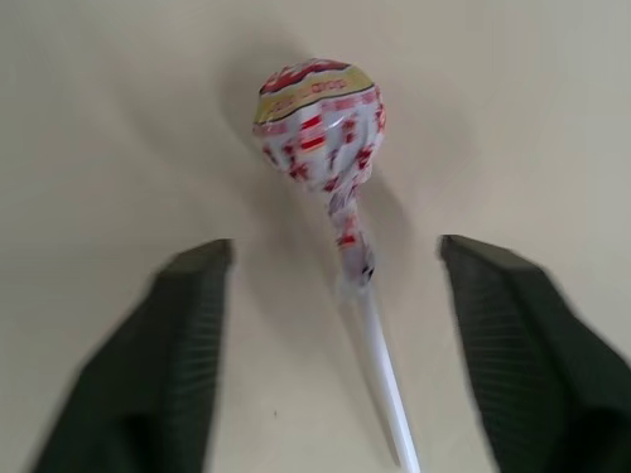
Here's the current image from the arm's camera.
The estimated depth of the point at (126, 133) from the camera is 106 millimetres.
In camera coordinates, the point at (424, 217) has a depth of 115 millimetres.
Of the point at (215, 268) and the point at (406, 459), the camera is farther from the point at (406, 459).
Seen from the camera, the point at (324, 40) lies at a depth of 111 millimetres.
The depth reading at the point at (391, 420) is 117 millimetres.
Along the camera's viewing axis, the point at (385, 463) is 117 millimetres out.
